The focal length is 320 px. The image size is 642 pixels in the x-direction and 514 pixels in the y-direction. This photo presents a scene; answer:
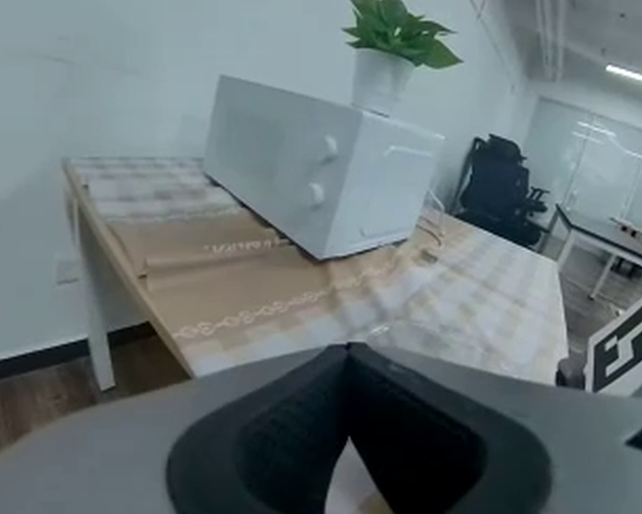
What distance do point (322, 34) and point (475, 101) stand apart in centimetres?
241.6

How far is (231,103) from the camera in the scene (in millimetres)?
622

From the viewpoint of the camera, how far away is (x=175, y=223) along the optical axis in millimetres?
517

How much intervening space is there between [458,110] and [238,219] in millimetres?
2727

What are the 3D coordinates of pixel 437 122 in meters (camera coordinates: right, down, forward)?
(0.962, -1.086, 2.331)

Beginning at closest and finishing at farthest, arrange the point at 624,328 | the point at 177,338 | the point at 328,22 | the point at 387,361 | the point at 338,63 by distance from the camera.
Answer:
the point at 387,361 < the point at 624,328 < the point at 177,338 < the point at 328,22 < the point at 338,63

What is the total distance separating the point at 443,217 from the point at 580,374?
3.122ft

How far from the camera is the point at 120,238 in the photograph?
0.43m

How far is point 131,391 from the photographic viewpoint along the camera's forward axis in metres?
0.99

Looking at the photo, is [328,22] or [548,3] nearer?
[328,22]

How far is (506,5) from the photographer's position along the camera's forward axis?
230.9 centimetres

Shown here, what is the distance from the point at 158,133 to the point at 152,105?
0.09m

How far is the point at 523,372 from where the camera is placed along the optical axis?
387 millimetres

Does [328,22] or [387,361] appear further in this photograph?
[328,22]

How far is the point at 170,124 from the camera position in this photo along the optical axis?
0.88m

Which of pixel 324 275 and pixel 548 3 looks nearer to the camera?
pixel 324 275

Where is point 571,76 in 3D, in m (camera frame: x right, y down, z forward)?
(4.257, -2.873, 3.836)

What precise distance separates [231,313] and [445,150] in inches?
113.98

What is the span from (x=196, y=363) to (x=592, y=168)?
19.859 ft

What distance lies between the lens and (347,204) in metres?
0.48

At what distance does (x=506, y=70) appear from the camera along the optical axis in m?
3.17

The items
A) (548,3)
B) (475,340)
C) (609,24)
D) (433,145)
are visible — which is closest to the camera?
(475,340)

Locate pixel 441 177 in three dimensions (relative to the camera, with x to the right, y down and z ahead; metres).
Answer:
(1.205, -0.771, 2.938)
